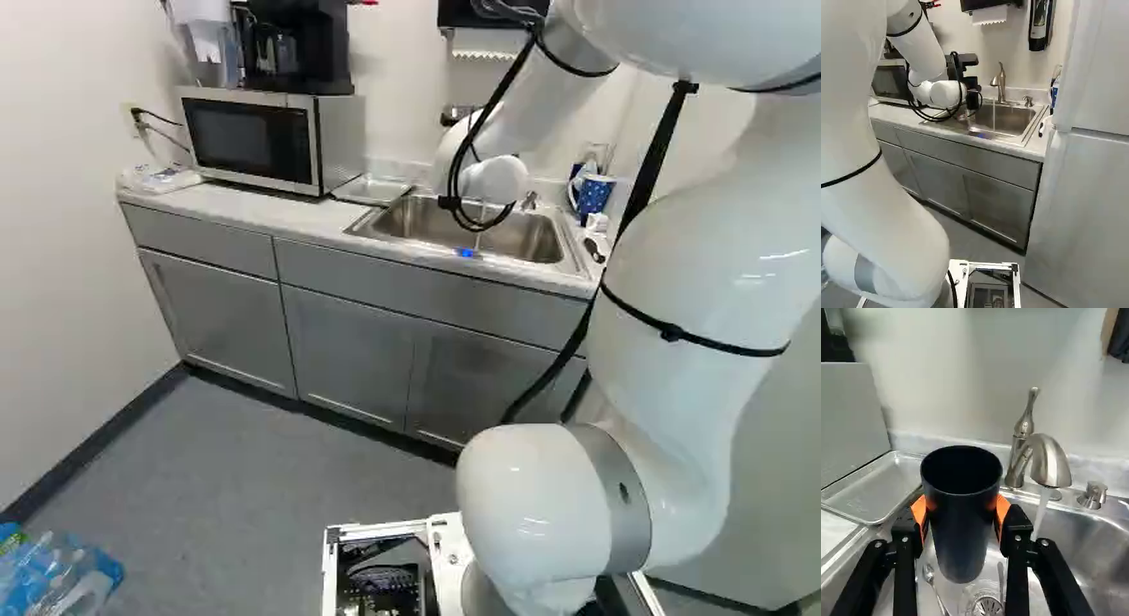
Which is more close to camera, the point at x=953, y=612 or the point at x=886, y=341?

The point at x=953, y=612.

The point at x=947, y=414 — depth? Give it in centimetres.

55.4 centimetres.

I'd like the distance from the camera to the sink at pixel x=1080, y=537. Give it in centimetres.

42.6 centimetres.

